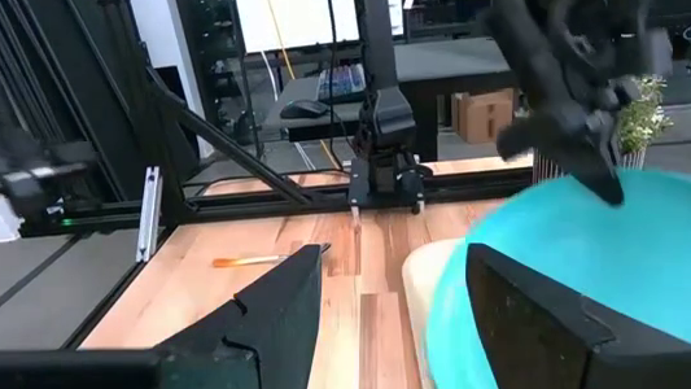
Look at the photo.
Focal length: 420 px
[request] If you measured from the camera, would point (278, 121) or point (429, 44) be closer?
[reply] point (278, 121)
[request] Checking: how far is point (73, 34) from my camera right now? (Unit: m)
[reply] 2.42
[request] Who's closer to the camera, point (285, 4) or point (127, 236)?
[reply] point (127, 236)
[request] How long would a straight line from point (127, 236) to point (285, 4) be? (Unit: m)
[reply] 2.49
